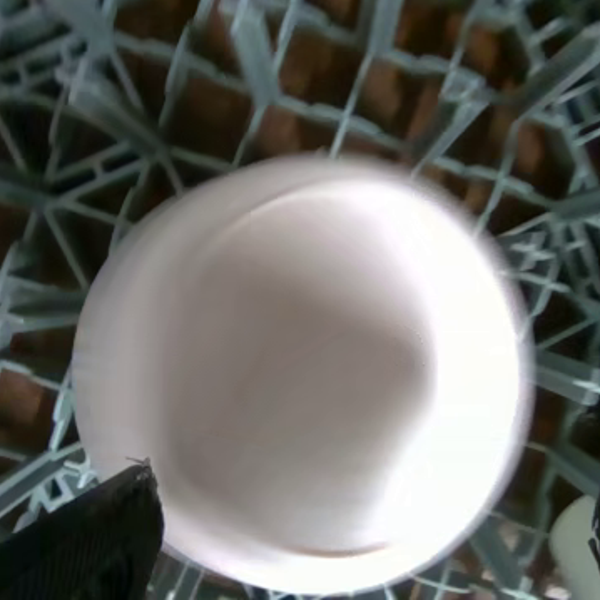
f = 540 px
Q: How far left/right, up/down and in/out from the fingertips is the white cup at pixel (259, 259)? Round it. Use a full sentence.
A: Measured from the fingertips in the gripper frame, the white cup at pixel (259, 259) lies 3 cm to the left, 2 cm up and 6 cm forward.
